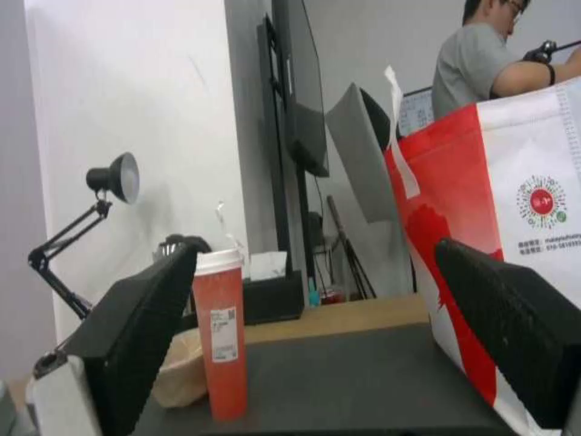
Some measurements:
camera to the spot at <203, 86> distance pls
103.7 cm.
What's the distance from my viewpoint to the spot at <543, 28>?
284.1 cm.
What's the camera depth reading for the spot at <375, 85>?
334.6 cm.
So how far away from us is the spot at <221, 27> in this picture?
101.5 cm.
